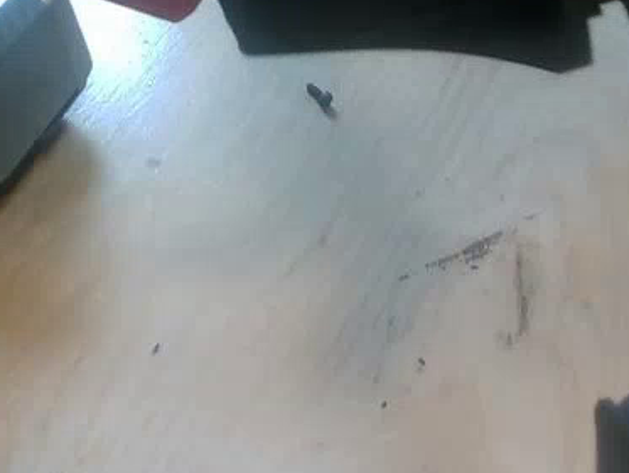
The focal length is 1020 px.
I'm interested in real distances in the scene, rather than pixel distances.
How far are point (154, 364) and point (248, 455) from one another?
0.043 metres

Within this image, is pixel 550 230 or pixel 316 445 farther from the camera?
pixel 550 230

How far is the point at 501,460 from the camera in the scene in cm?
30.9

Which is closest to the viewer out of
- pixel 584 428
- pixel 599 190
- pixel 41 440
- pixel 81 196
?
pixel 41 440

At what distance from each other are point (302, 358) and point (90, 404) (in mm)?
68

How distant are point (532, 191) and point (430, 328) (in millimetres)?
83

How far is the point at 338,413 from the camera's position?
0.312 m

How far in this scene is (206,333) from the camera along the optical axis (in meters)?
0.325

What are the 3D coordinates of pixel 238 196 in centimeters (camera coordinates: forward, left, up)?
(36.9, 2.7, 1.4)

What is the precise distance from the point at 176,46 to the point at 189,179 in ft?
0.259

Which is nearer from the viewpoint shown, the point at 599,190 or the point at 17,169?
the point at 17,169

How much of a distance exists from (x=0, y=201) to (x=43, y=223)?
0.018m

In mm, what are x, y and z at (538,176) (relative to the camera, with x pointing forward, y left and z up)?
(398, -86, 23)

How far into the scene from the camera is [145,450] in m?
0.294

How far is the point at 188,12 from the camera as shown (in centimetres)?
21.8

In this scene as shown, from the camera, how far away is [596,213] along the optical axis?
38.8 centimetres

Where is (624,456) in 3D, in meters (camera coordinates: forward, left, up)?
(0.112, -0.033, -0.024)

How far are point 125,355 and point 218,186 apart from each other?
0.082 m

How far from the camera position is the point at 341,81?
0.422 metres

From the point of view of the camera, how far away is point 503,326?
1.129 ft

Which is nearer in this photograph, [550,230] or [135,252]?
[135,252]

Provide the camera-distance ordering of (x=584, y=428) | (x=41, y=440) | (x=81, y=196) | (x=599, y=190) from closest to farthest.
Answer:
1. (x=41, y=440)
2. (x=584, y=428)
3. (x=81, y=196)
4. (x=599, y=190)

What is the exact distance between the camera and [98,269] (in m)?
0.337
